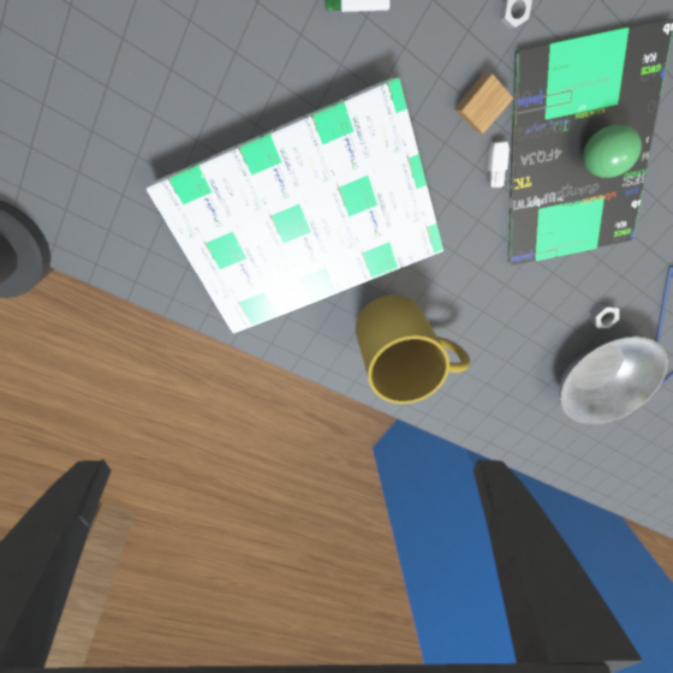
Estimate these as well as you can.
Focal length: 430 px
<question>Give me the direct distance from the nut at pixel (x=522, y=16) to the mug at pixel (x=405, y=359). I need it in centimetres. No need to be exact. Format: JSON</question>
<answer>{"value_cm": 32}</answer>
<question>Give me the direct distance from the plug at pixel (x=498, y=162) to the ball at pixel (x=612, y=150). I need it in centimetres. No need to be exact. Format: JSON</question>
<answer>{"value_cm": 9}</answer>
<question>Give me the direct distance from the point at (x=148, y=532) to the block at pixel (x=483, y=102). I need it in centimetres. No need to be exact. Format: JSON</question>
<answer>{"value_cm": 206}</answer>
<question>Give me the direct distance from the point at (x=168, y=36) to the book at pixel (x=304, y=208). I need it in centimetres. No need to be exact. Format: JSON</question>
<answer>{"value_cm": 16}</answer>
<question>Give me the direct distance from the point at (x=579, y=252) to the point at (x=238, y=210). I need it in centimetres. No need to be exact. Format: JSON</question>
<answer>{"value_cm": 36}</answer>
